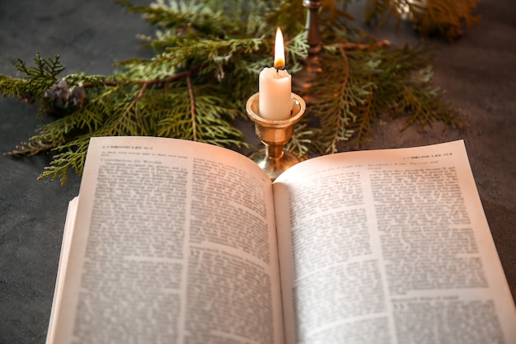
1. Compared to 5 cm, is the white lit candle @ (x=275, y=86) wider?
no
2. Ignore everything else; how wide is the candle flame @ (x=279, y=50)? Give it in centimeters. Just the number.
0.7
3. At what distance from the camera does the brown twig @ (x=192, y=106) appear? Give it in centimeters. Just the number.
70.4
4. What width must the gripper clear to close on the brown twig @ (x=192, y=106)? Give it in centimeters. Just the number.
0.4
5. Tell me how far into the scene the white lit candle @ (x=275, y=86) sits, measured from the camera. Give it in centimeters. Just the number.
60.1
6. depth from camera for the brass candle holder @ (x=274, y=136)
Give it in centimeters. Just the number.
62.0
